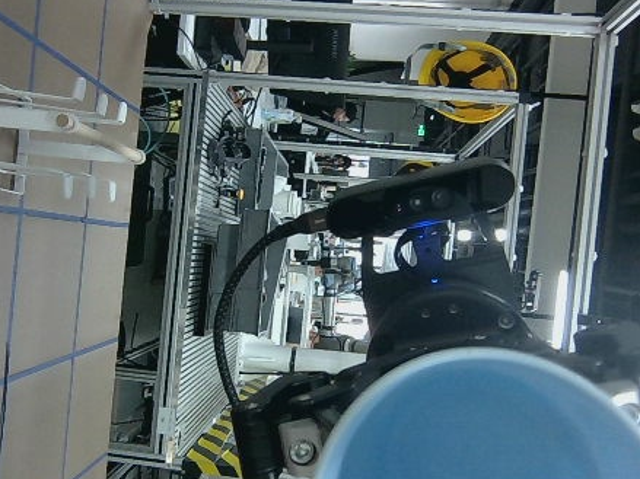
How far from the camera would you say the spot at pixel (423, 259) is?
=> 0.316 meters or so.
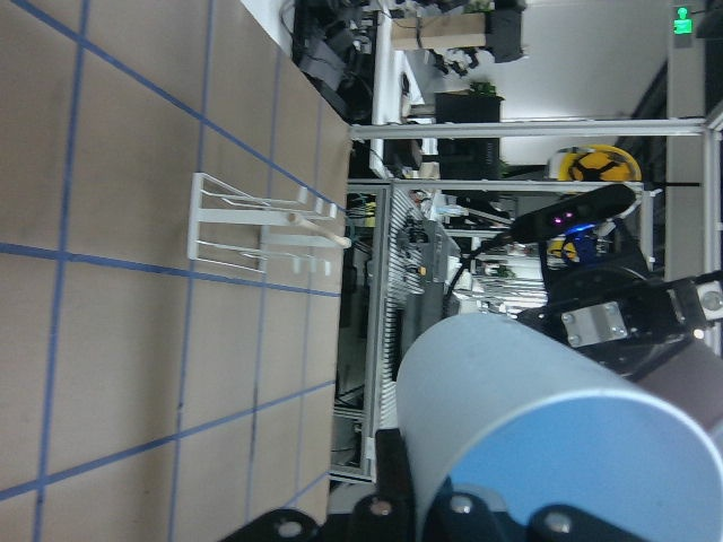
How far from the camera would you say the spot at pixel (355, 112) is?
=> 1.492 meters or so.
